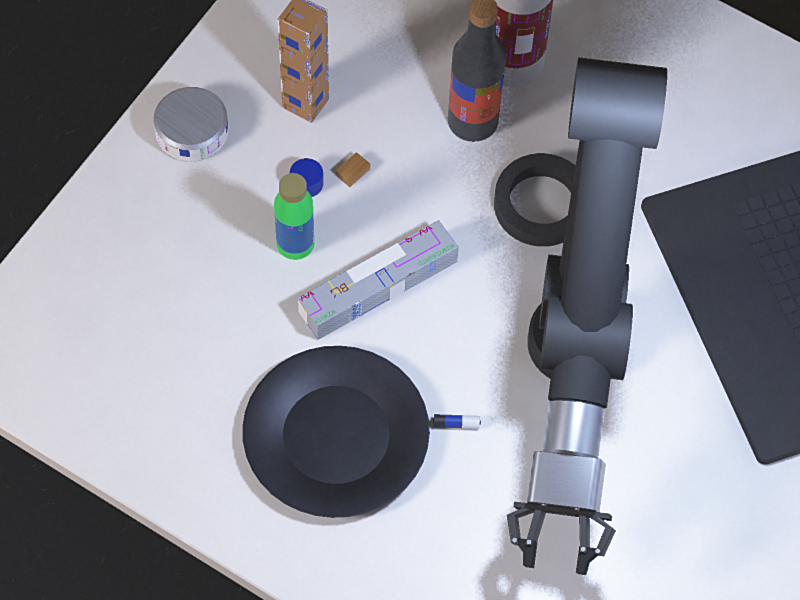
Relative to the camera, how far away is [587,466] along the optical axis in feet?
7.222

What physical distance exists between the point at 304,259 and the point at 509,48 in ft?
1.114

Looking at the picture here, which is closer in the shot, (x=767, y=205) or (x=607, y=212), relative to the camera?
(x=607, y=212)

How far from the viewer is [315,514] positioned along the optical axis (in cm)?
231.0

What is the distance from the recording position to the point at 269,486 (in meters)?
2.323

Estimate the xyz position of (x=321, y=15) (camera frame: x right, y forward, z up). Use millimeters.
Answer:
(-86, 2393, 312)

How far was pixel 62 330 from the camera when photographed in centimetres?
241.9

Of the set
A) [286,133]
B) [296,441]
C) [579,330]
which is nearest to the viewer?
[579,330]

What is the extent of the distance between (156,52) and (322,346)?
1.406m

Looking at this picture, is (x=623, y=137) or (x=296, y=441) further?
(x=296, y=441)

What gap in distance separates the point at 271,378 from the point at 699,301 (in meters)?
0.486

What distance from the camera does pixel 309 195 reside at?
7.827ft

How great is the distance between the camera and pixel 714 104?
2.570 m

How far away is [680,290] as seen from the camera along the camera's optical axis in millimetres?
2448

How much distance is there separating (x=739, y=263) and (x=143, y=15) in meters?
1.565

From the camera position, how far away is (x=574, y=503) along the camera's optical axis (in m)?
2.196

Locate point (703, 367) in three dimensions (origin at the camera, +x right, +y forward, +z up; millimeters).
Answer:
(336, 2414, -75)
